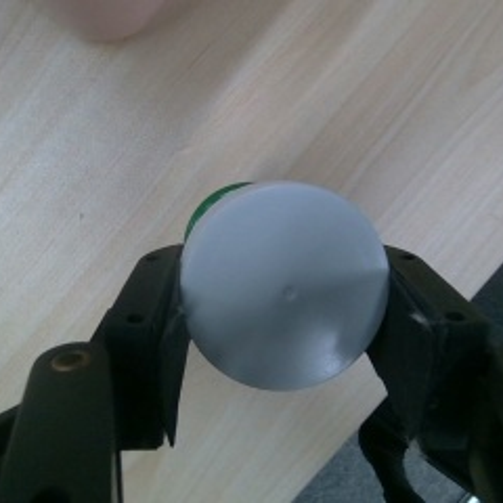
[request] Measured side to side, is the small round jar near x=286, y=286 larger than 6 cm?
[reply] No.
